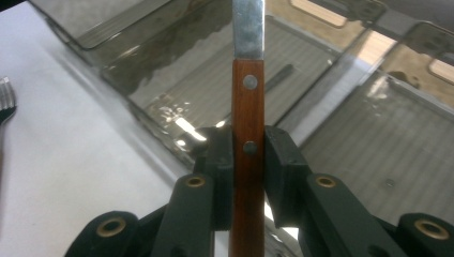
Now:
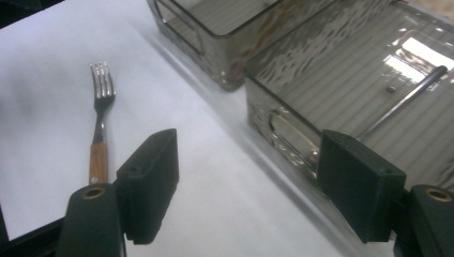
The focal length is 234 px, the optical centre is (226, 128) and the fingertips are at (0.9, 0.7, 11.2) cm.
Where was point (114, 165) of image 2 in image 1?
[9, 168]
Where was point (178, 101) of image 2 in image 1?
[75, 107]
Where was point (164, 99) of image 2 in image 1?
[63, 106]
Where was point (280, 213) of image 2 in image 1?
[151, 190]
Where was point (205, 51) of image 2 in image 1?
[91, 63]
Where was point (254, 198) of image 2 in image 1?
[131, 180]
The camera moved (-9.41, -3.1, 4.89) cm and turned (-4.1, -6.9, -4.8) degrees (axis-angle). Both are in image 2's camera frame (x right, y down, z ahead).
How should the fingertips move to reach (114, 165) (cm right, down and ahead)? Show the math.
Same point in image 1: (9, 168)
Lens distortion: small
Without the rotation = (9, 168) rotated by (4.1, 6.9, 4.8) degrees = (56, 133)
Shift in x = 56 - 114 = -58 px
Pixels from centre = 56 - 226 = -170 px
Depth = (focal length × move right - pixels from centre × move ahead) / shift = (234 × (-9.41) - (-170) × 4.89) / (-58) = (-2201.94 - (-831.3)) / (-58) = -1370.64 / (-58) = 23.6 cm
Right of the camera = (x - centre x) × depth / focal length = (114 - 226) × 23.6 / 234 = -11.3 cm
Down from the camera = (y - centre y) × depth / focal length = (165 - 128) × 23.6 / 234 = 3.7 cm
Offset = (right, down, depth) - fingertips = (-11.3, 3.7, 23.6) - (0.9, 0.7, 11.2) = (-12.2, 3.0, 12.4) cm
If I closed now, would that point be between the fingertips? no
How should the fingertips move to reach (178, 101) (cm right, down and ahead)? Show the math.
Same point in image 1: (75, 107)
Lens distortion: small
Without the rotation = (75, 107) rotated by (4.1, 6.9, 4.8) degrees = (114, 81)
Shift in x = 114 - 178 = -64 px
Pixels from centre = 114 - 226 = -112 px
Depth = (focal length × move right - pixels from centre × move ahead) / shift = (234 × (-9.41) - (-112) × 4.89) / (-64) = (-2201.94 - (-547.68)) / (-64) = -1654.26 / (-64) = 25.8 cm
Right of the camera = (x - centre x) × depth / focal length = (178 - 226) × 25.8 / 234 = -5.3 cm
Down from the camera = (y - centre y) × depth / focal length = (101 - 128) × 25.8 / 234 = -3.0 cm
Offset = (right, down, depth) - fingertips = (-5.3, -3.0, 25.8) - (0.9, 0.7, 11.2) = (-6.2, -3.7, 14.6) cm
If I closed now, would that point be between the fingertips? no
